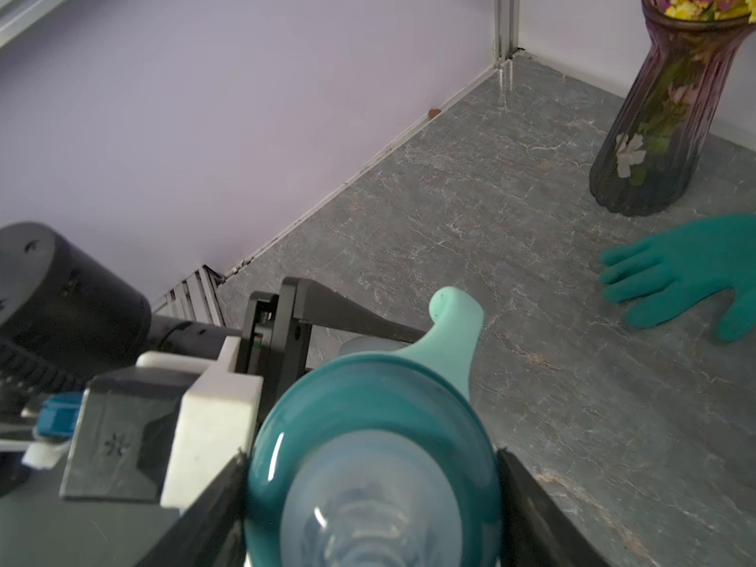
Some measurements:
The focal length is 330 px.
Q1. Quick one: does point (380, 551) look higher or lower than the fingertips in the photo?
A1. lower

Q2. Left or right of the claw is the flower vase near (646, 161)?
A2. right

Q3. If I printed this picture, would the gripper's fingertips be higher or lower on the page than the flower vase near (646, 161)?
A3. lower

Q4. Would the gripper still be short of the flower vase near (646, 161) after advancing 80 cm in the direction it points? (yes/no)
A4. no

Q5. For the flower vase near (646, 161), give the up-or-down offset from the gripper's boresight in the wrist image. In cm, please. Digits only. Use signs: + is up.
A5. 4.2

